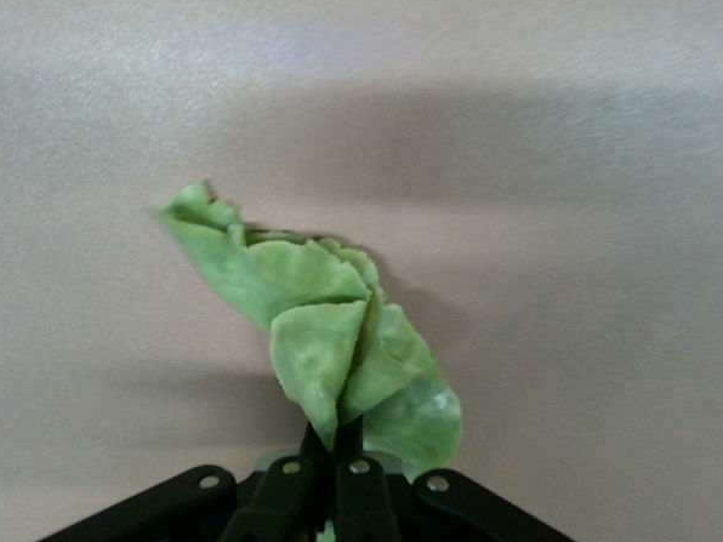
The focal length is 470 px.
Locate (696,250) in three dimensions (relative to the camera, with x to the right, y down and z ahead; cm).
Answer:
(10.7, -0.7, 14.7)

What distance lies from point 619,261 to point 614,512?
10.4cm

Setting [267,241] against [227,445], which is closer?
[267,241]

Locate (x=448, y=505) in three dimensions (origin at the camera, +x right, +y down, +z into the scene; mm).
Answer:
(19, 51, 102)

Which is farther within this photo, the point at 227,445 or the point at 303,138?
the point at 227,445

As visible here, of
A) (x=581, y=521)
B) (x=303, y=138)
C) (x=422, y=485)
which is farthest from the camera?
(x=581, y=521)

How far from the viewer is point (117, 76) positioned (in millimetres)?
129

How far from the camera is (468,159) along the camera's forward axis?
13.7 cm

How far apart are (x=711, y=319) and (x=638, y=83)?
0.273ft

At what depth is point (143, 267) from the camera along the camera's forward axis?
0.147 meters

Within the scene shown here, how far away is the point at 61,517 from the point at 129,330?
0.287ft

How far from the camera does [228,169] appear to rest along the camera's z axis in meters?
0.137

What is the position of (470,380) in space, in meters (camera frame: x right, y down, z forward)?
(0.037, 0.037, 0.161)

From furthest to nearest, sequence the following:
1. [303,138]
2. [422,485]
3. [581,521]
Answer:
1. [581,521]
2. [303,138]
3. [422,485]

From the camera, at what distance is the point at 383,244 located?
5.71 inches

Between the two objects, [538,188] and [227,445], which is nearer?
[538,188]

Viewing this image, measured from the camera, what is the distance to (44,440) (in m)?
0.168

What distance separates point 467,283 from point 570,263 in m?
0.033

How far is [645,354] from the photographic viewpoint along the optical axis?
15.9 cm

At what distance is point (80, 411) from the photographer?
6.45 inches

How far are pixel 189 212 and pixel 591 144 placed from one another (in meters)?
0.120

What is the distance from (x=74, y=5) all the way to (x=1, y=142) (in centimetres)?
4.4

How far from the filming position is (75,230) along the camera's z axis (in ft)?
0.469
